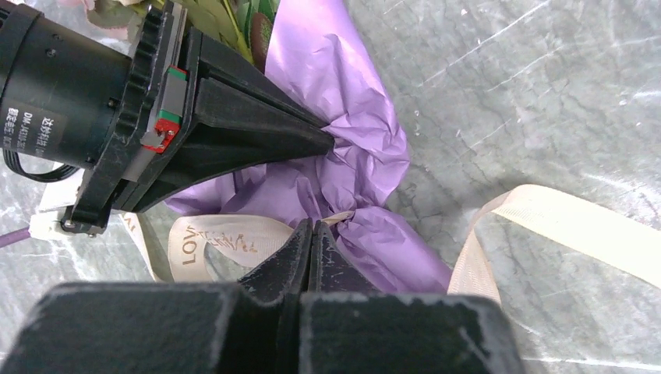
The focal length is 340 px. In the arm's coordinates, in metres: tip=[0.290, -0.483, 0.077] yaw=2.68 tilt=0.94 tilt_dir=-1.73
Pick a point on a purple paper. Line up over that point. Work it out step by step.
Purple paper: at (319, 69)
Spot straight below the gripper: (341, 221)
Gap right in the picture ≈ -0.010 m
Gap up in the picture ≈ 0.080 m
Picture right, in the arm's axes = (cos(yaw), sin(yaw)) = (cos(2.68), sin(2.68)) = (-0.895, 0.445)
Picture up, in the arm's axes = (-sin(yaw), cos(yaw)) = (-0.445, -0.895)
Move = gap right × picture right + gap up × picture up = -0.010 × (-0.895, 0.445) + 0.080 × (-0.445, -0.895) = (-0.027, -0.076) m
Goal = tip + move = (0.290, -0.483) + (-0.027, -0.076) = (0.263, -0.559) m
Length of the move = √((-0.027)² + (-0.076)²) = 0.081 m
Lined up to begin with (within 0.02 m)? 0.081 ≥ 0.02, so no
